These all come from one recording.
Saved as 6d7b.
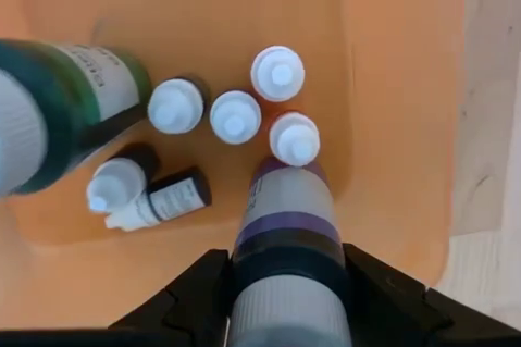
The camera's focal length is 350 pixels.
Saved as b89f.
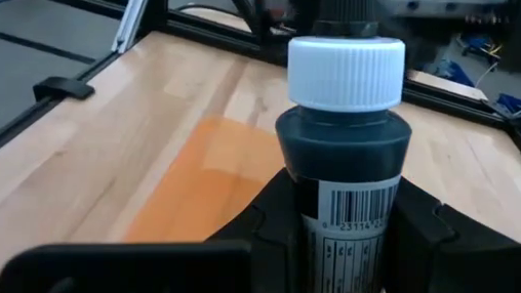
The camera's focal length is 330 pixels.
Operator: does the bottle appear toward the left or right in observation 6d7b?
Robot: Left
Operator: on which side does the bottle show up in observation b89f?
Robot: Right
